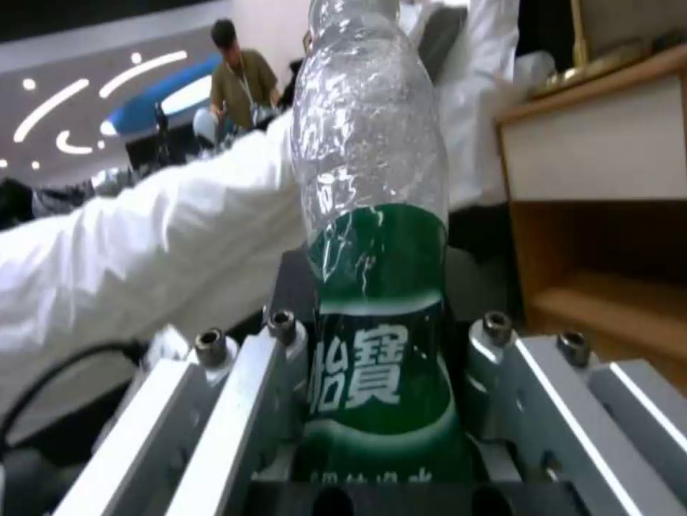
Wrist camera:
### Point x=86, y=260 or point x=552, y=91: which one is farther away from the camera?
Point x=552, y=91

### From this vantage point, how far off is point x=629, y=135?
554 mm

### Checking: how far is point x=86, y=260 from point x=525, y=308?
929 mm

